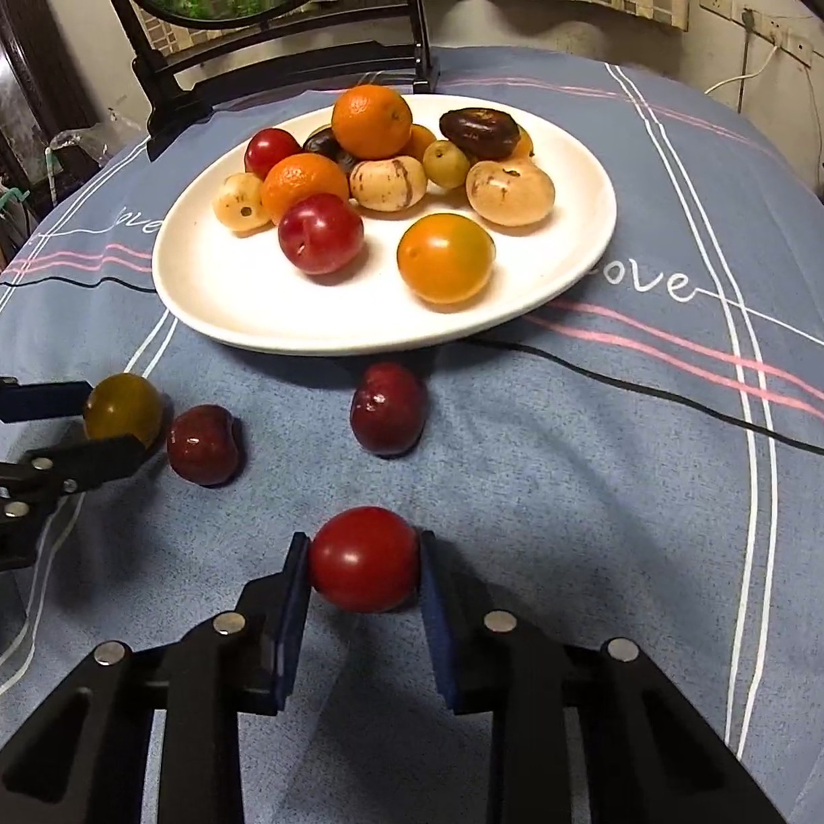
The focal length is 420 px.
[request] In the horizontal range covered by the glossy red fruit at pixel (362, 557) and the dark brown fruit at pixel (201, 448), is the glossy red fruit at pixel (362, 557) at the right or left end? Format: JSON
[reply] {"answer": "right"}
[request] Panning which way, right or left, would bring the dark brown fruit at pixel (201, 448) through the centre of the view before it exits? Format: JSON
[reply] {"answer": "left"}
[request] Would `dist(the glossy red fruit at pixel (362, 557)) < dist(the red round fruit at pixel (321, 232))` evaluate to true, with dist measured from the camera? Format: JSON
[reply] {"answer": "yes"}
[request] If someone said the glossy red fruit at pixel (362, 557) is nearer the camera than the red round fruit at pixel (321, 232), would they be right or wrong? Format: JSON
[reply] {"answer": "right"}
